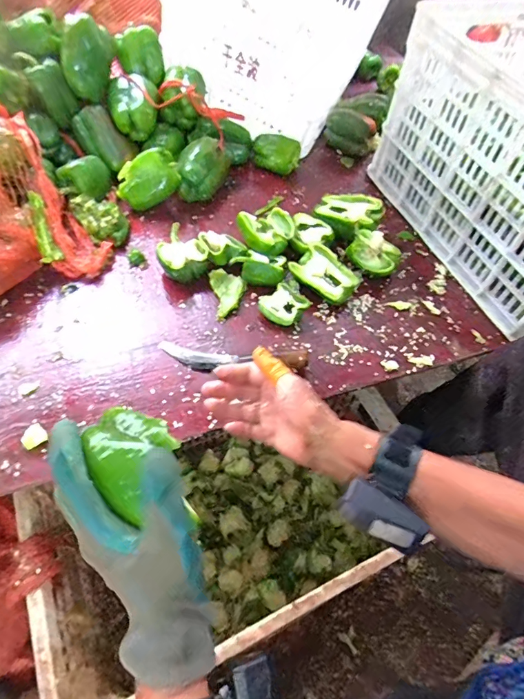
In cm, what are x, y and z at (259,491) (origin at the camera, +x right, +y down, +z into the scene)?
(-0.4, 25.5, 76.7)

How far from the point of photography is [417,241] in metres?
0.770

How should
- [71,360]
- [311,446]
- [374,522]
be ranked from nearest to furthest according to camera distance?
[374,522], [311,446], [71,360]

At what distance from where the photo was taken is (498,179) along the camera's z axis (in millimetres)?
603

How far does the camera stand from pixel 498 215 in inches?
24.63

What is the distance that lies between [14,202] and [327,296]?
482mm

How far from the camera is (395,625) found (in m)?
0.715

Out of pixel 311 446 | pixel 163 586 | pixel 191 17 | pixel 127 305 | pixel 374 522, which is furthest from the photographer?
pixel 191 17

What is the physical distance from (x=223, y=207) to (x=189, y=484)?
0.516 meters

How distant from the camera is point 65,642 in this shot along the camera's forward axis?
1.633 ft

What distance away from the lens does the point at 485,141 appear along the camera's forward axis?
641 millimetres

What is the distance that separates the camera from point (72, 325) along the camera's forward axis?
608mm

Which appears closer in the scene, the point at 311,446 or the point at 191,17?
the point at 311,446

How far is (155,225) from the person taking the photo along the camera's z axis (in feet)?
2.439

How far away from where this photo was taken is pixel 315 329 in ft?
2.091

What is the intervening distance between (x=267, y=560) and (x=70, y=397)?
426mm

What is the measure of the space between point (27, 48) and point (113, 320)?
47.1 cm

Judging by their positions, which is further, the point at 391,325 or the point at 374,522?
the point at 391,325

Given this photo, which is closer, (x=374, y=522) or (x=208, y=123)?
(x=374, y=522)

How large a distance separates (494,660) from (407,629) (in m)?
0.402

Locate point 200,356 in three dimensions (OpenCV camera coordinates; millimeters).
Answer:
(-84, 10, 589)

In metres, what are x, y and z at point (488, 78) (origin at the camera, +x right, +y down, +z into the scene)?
(0.307, -0.367, 0.577)

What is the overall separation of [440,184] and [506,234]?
0.486ft
